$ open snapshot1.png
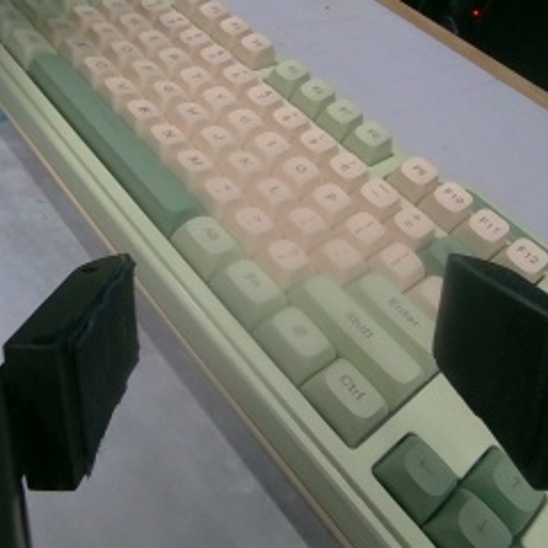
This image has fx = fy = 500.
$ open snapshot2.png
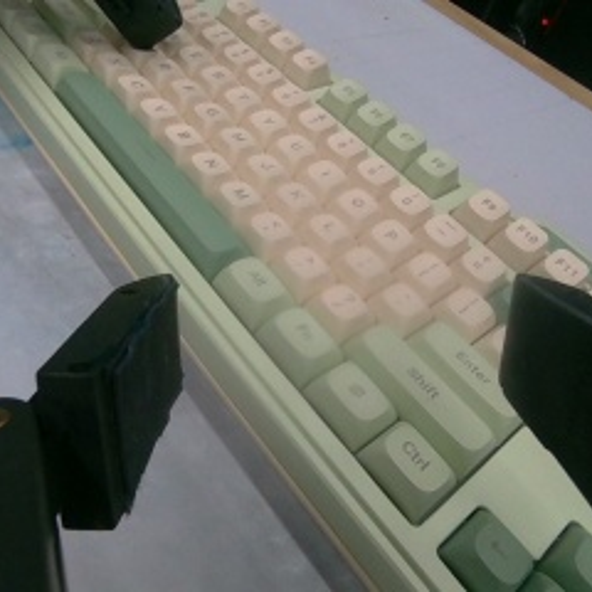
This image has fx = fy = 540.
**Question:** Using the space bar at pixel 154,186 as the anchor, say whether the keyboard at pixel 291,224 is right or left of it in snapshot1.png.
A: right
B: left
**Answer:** A

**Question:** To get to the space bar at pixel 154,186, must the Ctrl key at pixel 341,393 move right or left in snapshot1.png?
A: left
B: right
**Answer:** A

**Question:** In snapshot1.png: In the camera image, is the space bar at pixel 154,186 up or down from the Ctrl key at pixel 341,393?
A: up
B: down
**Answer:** A

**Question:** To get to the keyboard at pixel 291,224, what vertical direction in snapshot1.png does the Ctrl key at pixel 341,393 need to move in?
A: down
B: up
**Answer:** B

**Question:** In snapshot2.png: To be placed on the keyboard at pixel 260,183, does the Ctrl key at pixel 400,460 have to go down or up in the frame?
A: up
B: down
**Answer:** A

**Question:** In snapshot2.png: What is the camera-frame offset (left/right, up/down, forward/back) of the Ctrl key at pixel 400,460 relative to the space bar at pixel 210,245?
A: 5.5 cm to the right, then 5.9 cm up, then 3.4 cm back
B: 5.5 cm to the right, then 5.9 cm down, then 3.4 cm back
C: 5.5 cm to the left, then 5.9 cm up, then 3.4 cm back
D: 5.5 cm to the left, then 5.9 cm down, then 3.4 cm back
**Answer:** B

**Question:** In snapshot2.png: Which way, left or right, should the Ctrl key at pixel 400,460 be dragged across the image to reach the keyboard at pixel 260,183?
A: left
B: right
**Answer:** A

